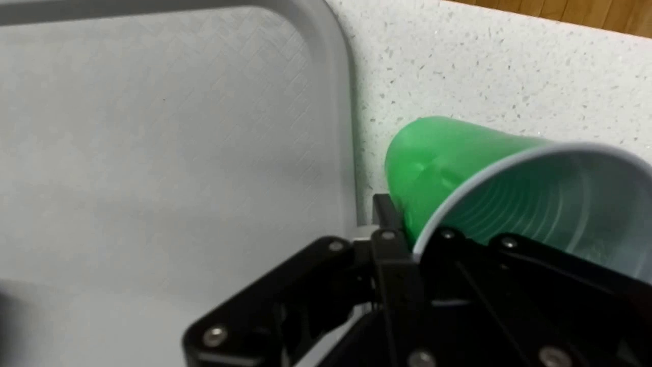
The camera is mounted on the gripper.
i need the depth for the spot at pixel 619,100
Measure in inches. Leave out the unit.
8.7
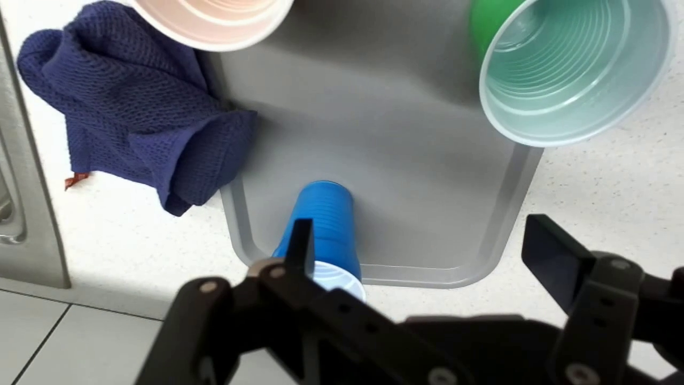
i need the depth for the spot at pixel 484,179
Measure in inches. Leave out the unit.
15.4
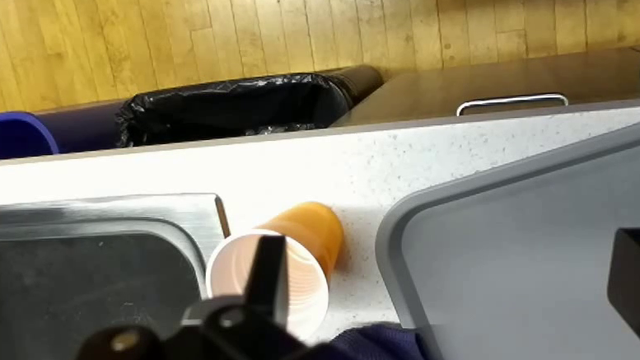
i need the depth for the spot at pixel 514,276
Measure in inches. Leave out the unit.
19.6
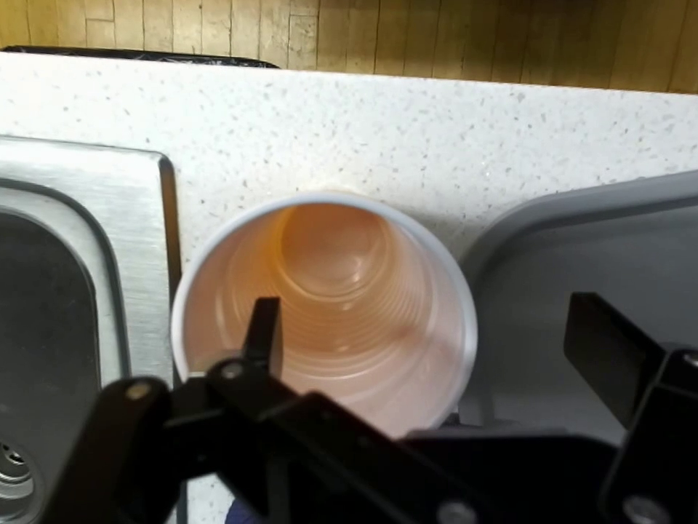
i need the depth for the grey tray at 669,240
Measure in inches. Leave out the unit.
10.7
